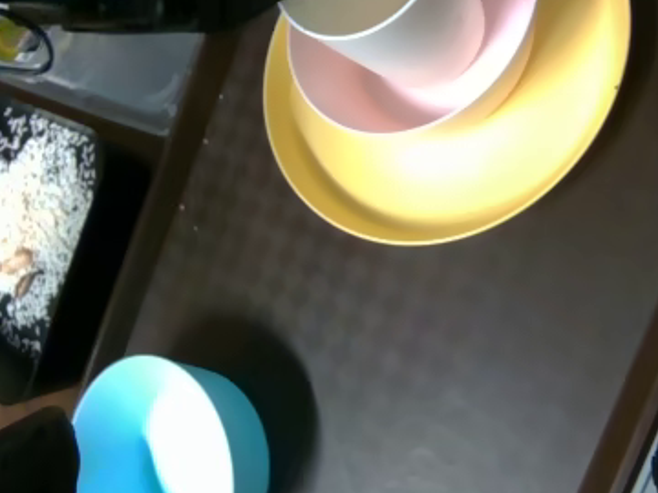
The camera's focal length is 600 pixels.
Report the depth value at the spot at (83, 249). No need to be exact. 37 cm.
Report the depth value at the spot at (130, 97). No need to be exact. 41 cm.
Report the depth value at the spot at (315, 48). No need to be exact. 29 cm.
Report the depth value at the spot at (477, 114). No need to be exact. 26 cm.
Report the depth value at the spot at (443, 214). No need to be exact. 28 cm.
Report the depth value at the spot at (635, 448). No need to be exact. 23 cm.
